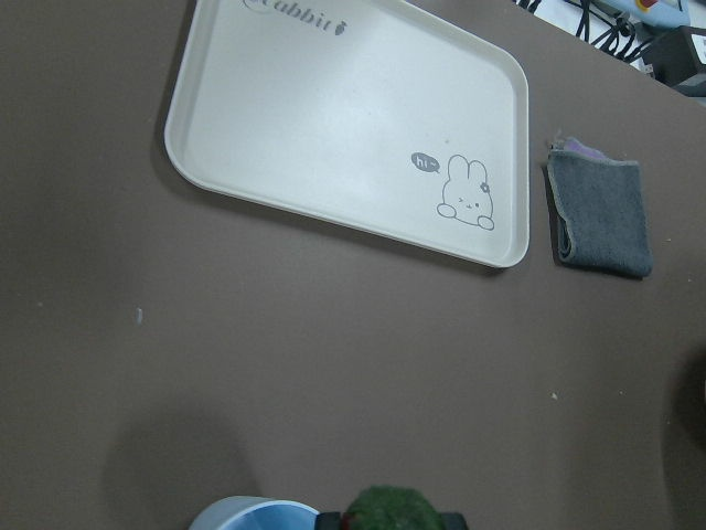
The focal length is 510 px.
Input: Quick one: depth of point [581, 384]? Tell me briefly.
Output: 40.0 centimeters, roughly.
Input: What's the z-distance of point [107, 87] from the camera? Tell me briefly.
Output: 30.1 centimeters.
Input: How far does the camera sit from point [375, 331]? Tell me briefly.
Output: Close to 33.6 centimeters.
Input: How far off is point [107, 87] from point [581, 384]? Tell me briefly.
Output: It comes to 39.1 centimeters.
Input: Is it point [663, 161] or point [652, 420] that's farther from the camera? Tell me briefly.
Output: It would be point [663, 161].
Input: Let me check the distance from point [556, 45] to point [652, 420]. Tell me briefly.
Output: Around 35.0 centimeters.
